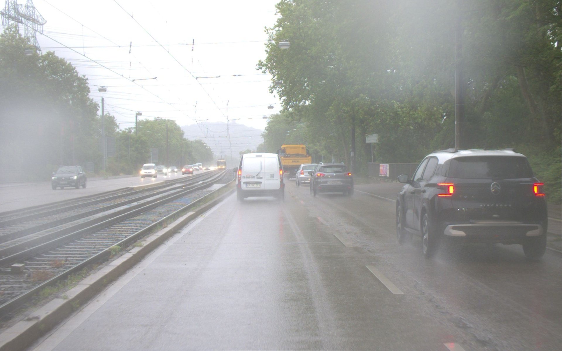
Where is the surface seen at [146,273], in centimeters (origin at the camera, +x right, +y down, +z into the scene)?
(-176, 135, 1333)

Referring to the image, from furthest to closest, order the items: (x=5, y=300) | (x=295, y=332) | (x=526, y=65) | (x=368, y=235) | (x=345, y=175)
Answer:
(x=345, y=175) > (x=526, y=65) > (x=368, y=235) > (x=5, y=300) > (x=295, y=332)

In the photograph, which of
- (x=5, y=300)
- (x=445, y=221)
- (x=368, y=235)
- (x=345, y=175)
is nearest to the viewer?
(x=5, y=300)

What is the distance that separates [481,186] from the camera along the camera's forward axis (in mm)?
13698

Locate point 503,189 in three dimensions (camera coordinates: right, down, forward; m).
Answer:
(3.04, 0.24, 13.60)

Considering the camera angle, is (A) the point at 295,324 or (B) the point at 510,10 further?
(B) the point at 510,10

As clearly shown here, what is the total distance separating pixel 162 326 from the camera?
9133 mm

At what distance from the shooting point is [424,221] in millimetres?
13915

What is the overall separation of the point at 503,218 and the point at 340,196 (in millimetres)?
28461

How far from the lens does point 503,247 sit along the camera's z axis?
1387 cm

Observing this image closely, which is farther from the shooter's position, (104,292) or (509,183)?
(509,183)

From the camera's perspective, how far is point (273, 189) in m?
35.5

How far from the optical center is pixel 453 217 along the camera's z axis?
1365 centimetres

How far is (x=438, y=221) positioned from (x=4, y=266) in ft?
23.8

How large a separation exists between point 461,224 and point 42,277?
20.4 feet

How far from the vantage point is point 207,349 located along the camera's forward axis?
26.8ft

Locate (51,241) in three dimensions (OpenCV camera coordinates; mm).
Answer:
(-5055, 1533, 22222)

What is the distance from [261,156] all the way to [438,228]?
21981 mm

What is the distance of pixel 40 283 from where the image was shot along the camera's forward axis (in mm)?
14912

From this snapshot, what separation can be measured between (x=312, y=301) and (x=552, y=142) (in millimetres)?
25486

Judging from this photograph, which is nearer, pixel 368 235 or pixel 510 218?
pixel 510 218

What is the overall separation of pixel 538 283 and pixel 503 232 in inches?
33.1

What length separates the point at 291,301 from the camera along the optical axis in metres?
10.9
